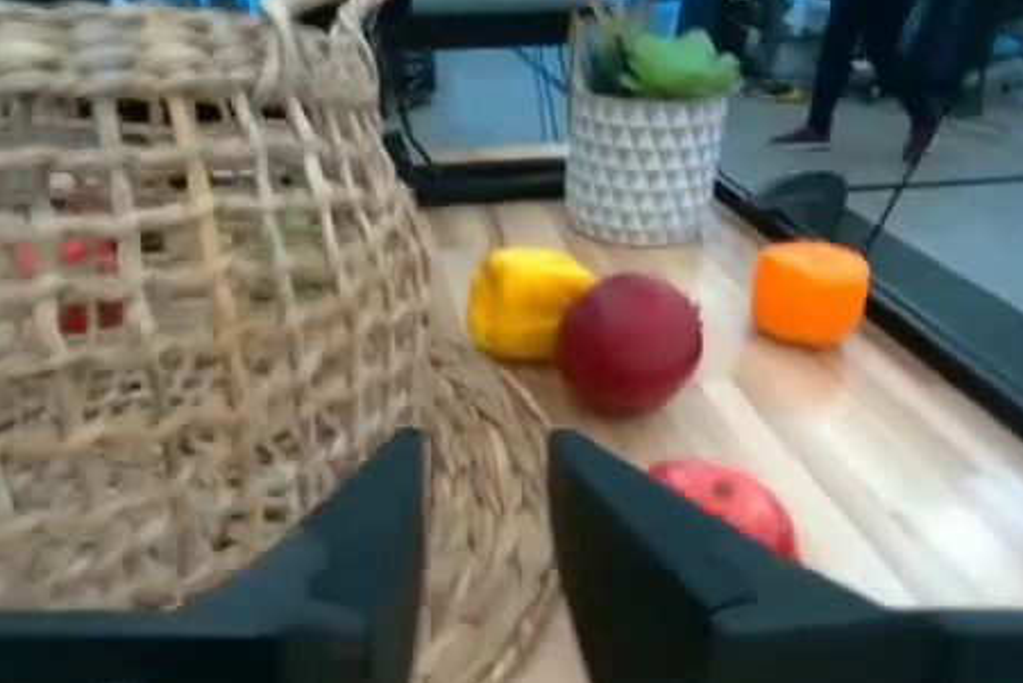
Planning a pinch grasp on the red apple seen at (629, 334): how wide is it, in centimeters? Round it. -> 8 cm
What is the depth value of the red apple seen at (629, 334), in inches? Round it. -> 16 in
